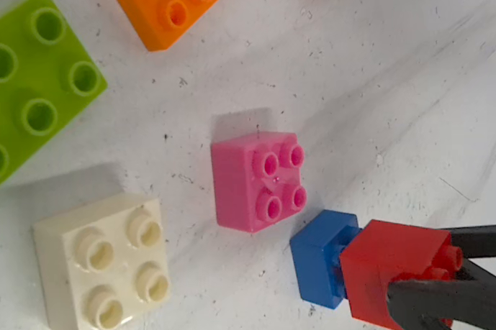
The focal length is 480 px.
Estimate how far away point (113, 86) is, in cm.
15.8
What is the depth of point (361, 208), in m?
0.28
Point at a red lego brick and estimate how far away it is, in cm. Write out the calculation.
Location: (389, 254)
Opposite edges: (351, 312), (431, 228)
Span in pixels = √((431 - 351)² + (312 - 228)²) = 116 px
True span ≈ 5.0 cm
Depth = focal length · true span / span in pixels = 480 · 5.0 / 116 = 20.7 cm
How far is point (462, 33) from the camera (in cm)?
40.0
